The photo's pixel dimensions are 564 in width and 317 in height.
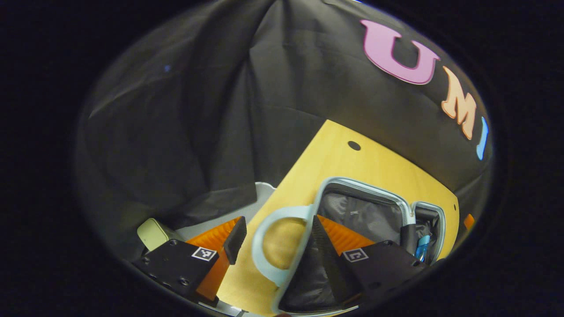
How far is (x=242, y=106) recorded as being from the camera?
0.522 m

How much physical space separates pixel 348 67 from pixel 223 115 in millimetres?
521

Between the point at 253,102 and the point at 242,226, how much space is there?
57.7cm

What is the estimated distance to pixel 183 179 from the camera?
0.491 meters

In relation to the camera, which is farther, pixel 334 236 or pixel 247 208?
pixel 247 208

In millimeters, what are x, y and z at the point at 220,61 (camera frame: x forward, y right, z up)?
(330, -209, 386)

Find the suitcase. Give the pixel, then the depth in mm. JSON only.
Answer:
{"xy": [365, 215], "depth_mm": 211}

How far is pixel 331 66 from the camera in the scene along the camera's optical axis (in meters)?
0.382

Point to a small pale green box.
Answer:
(154, 233)

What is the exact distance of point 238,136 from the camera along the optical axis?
596 millimetres

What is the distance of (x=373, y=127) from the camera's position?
0.477 metres

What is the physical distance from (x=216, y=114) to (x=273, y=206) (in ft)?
1.440

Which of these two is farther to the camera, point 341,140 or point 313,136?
point 313,136

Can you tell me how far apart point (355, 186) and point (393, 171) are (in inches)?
12.41

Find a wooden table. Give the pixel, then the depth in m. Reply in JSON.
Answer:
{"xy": [352, 163], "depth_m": 0.383}

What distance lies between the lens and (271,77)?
0.475 meters

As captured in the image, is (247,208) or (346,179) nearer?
(346,179)

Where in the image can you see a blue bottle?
(422,247)

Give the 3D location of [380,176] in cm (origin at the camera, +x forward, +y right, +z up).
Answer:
(35.8, 30.9, -5.4)

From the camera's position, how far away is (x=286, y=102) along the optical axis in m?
0.558

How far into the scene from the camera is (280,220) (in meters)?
0.218
